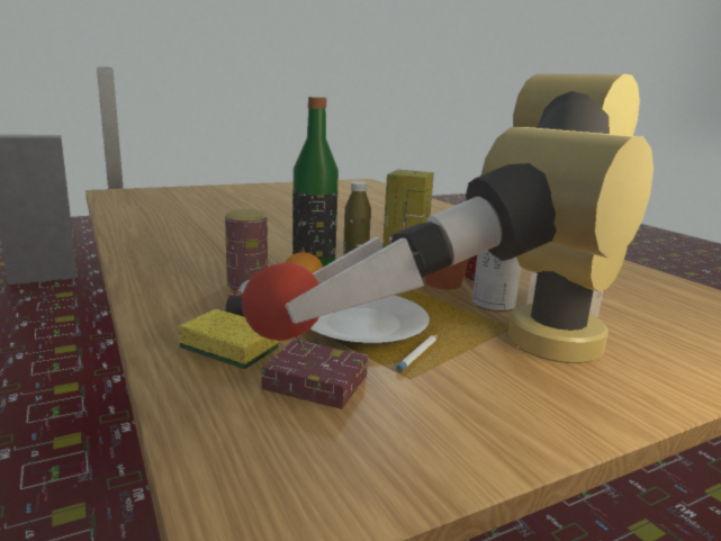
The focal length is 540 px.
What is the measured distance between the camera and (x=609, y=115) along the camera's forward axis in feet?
1.85

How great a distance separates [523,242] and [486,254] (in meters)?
0.41

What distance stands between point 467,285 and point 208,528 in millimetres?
640

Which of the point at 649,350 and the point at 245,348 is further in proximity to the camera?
the point at 649,350

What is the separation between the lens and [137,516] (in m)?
1.47

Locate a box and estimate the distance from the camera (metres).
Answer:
(315, 373), 0.572 metres

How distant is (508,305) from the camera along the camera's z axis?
0.83m

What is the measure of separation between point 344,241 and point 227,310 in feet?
1.07

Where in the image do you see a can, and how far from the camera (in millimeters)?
(245, 245), 836 millimeters

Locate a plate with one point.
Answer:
[375, 321]

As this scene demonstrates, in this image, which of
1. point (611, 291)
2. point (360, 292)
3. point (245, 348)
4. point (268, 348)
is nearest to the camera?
point (360, 292)

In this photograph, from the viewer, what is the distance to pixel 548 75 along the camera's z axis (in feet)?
2.02

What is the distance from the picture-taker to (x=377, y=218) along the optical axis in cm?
140.3

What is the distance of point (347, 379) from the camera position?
56.4 cm

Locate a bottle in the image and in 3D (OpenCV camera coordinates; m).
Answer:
(357, 218), at (-0.007, -0.094, 0.985)

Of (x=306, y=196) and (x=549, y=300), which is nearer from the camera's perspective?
(x=549, y=300)

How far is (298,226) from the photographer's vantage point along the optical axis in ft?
2.96

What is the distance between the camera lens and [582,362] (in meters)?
0.68

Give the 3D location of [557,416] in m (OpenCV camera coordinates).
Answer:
(0.203, 0.151, 0.568)

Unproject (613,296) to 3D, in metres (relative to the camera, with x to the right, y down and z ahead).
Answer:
(0.426, 0.043, 0.925)

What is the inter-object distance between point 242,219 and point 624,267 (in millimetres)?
758
